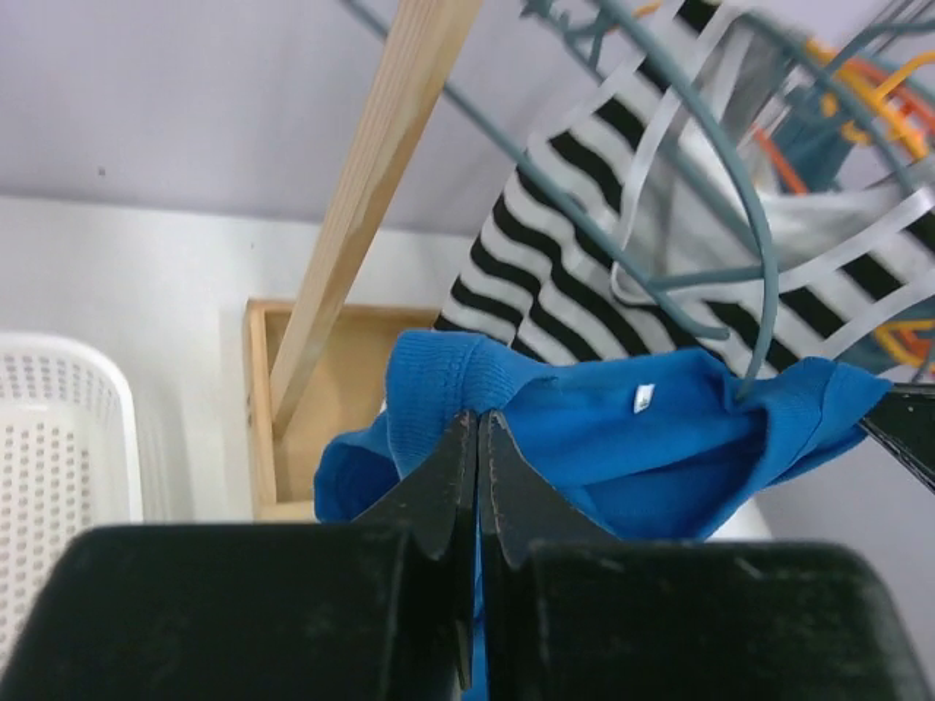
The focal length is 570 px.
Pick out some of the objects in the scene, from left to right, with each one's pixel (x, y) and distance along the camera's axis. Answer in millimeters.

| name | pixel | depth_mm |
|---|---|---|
| white plastic basket | [69, 460] | 492 |
| wooden box | [345, 392] | 644 |
| wooden pole | [425, 38] | 241 |
| black white striped garment | [531, 281] | 504 |
| gray plastic hanger | [583, 43] | 422 |
| orange plastic hanger | [902, 130] | 352 |

